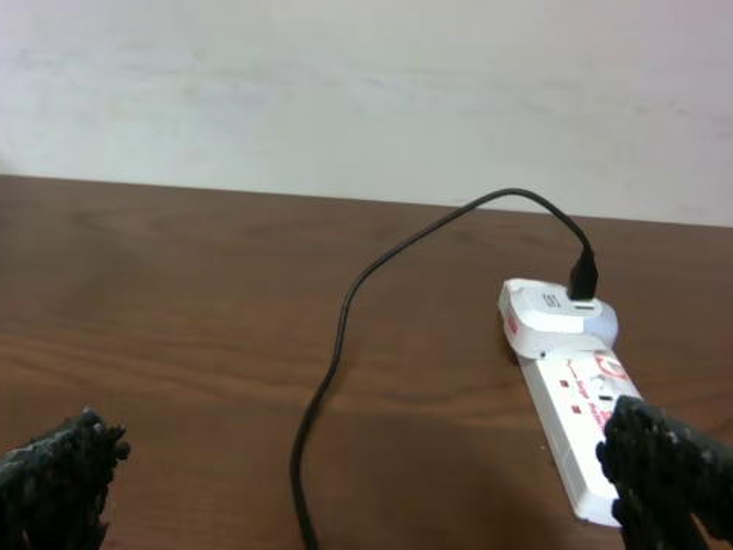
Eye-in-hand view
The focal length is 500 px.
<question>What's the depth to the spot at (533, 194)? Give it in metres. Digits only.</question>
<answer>0.583</answer>
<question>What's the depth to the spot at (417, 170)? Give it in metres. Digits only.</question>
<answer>0.596</answer>
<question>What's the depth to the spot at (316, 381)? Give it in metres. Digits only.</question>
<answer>0.341</answer>
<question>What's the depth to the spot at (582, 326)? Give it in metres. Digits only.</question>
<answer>0.328</answer>
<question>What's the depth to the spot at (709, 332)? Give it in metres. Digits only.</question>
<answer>0.425</answer>
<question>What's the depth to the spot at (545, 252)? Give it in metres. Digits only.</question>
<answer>0.526</answer>
